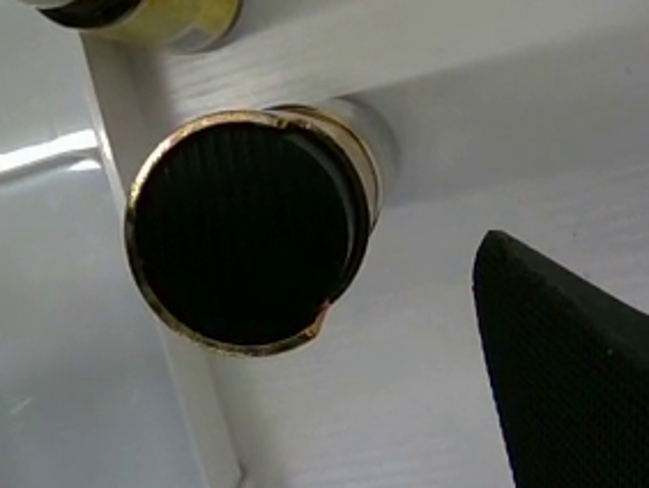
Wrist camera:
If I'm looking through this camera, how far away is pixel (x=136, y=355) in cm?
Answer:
34.3
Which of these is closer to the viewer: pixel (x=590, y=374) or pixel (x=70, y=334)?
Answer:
pixel (x=590, y=374)
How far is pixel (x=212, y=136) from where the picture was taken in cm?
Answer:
15.5
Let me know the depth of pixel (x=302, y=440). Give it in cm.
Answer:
34.3
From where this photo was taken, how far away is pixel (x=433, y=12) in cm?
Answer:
31.0
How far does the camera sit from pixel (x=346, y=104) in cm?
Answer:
31.2
